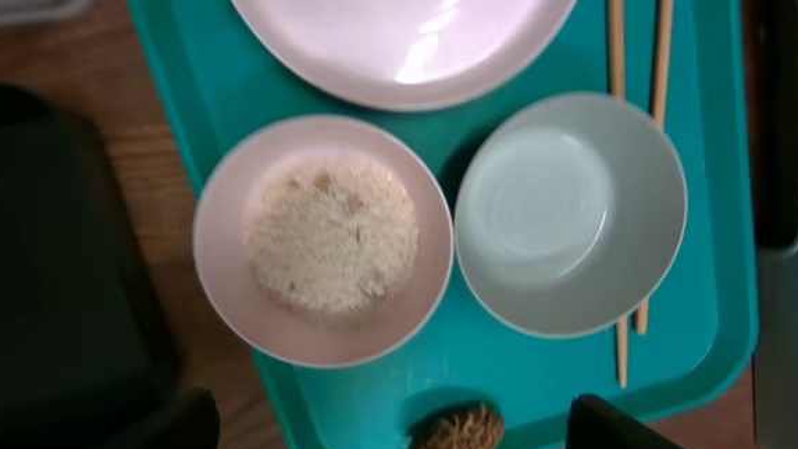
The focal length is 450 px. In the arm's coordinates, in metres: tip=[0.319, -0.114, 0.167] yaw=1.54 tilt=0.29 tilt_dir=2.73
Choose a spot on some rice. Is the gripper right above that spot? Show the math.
Rice: pixel (332, 224)
Spot straight below the gripper: (362, 261)
Gap right in the image ≈ -0.016 m
Gap up in the image ≈ 0.020 m
Image right, in the arm's axes = (cos(yaw), sin(yaw)) = (cos(1.54), sin(1.54)) = (0.031, 1.000)
Image up, in the arm's axes = (-sin(yaw), cos(yaw)) = (-1.000, 0.031)
Move = gap right × image right + gap up × image up = -0.016 × (0.031, 1.000) + 0.020 × (-1.000, 0.031) = (-0.020, -0.015) m
Goal = tip + move = (0.319, -0.114) + (-0.020, -0.015) = (0.299, -0.129) m
Distance to move = √((-0.020)² + (-0.015)²) = 0.025 m
Lined up (within 0.02 m)? 0.025 ≥ 0.02, so no
